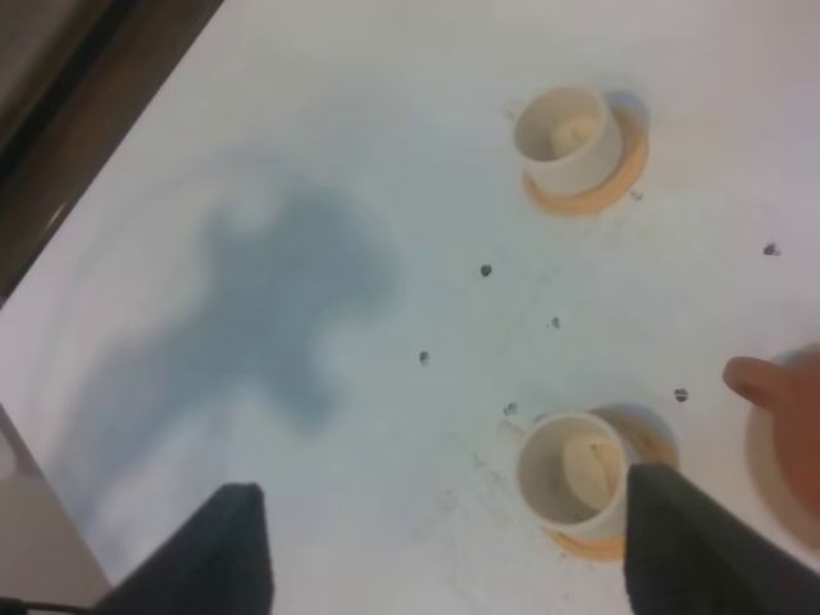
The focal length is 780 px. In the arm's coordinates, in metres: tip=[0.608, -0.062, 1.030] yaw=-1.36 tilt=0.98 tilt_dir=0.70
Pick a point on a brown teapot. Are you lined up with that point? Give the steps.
Brown teapot: at (787, 391)
Where the gripper would land if lowered vertically: (774, 604)
Offset right in the image: about 0.028 m
Offset up in the image: about 0.075 m
Image right, in the arm's axes = (cos(yaw), sin(yaw)) = (cos(-1.36), sin(-1.36)) = (0.209, -0.978)
Image up, in the arm's axes = (-sin(yaw), cos(yaw)) = (0.978, 0.209)
Move = offset right * image right + offset up * image up = 0.028 * (0.209, -0.978) + 0.075 * (0.978, 0.209) = (0.079, -0.012) m
Goal = tip + move = (0.608, -0.062) + (0.079, -0.012) = (0.687, -0.074) m
Distance to move = sqrt(0.079^2 + (-0.012)^2) = 0.080 m
Lined up (within 0.02 m)? 0.080 >= 0.02, so no
